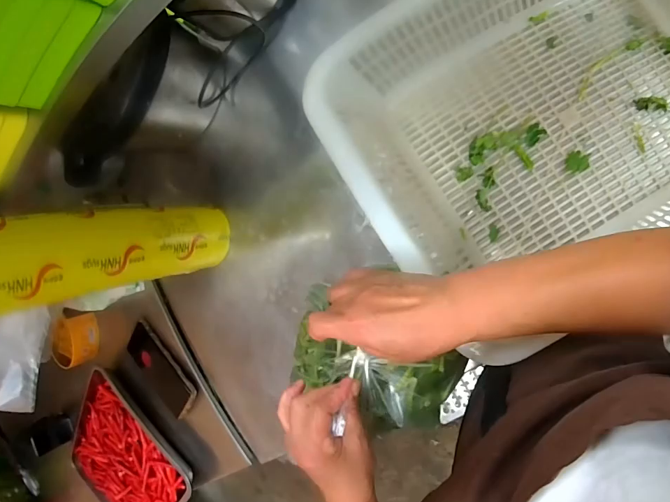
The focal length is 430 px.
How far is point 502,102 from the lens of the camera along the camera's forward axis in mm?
451

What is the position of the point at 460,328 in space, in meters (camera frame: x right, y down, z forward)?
(0.088, 0.054, 0.290)

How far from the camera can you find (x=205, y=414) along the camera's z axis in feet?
2.079

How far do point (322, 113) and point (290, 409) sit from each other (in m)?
0.273

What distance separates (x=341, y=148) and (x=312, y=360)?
0.698ft

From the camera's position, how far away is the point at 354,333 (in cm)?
32.8

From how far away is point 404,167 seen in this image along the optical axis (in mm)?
489

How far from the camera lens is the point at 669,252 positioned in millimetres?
216

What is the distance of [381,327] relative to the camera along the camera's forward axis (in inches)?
12.50

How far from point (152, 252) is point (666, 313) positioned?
19.48 inches

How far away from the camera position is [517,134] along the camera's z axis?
446mm

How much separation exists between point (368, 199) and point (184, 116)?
1.062ft

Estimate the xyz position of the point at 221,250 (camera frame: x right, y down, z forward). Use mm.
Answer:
(-162, -4, 598)

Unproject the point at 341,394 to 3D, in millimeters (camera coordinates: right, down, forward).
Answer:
(1, 123, 362)

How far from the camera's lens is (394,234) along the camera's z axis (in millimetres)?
381

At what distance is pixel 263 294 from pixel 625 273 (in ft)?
1.522

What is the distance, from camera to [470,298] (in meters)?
0.286
